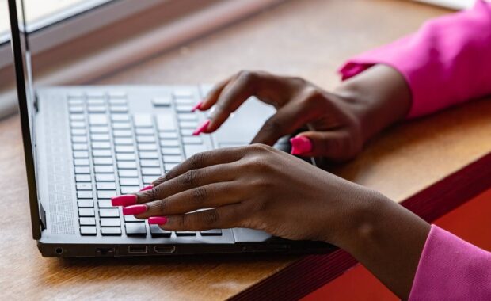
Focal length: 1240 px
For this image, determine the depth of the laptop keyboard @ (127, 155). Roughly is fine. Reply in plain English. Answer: In camera coordinates, the laptop keyboard @ (127, 155) has a depth of 165 centimetres.
